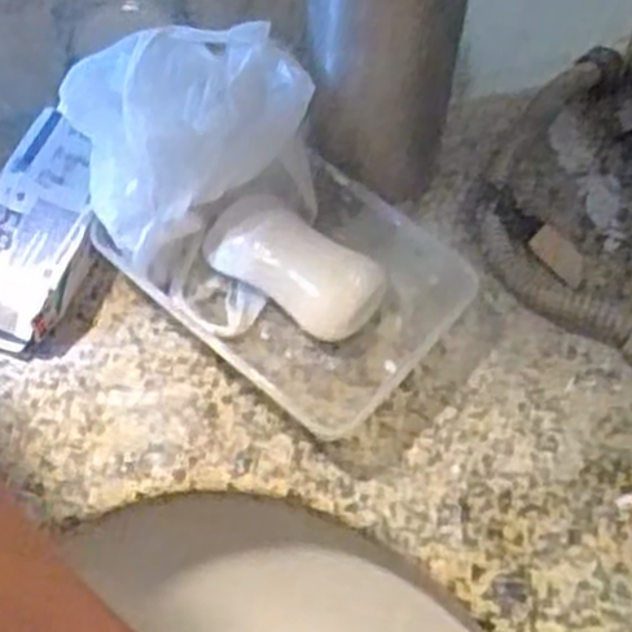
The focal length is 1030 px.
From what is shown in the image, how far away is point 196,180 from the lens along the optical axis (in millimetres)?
489

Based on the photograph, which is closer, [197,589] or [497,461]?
[497,461]

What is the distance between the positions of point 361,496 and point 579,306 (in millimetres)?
145

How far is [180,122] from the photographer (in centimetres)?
47.8

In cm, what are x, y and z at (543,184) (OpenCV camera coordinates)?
(12.7, -7.4, 57.5)

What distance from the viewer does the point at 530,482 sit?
0.49 m

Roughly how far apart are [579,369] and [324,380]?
0.410 feet

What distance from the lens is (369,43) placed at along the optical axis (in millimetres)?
449

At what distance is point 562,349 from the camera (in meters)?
0.52

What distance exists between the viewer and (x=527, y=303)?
531 millimetres

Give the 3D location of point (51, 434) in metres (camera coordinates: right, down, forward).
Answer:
(-0.127, 0.056, 0.499)

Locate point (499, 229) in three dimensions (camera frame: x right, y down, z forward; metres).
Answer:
(0.096, -0.046, 0.541)

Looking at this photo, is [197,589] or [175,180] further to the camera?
[197,589]

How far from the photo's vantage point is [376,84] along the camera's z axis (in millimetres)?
472

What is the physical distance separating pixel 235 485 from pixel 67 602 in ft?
0.40

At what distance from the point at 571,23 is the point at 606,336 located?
19.1cm

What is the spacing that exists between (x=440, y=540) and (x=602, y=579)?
7.1 cm

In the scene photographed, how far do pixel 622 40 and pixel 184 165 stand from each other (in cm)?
28.2

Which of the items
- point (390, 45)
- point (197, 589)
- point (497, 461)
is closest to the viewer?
point (390, 45)

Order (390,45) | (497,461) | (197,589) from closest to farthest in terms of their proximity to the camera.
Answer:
(390,45) < (497,461) < (197,589)

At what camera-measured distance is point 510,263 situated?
0.53 m

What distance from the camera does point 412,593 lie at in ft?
1.73
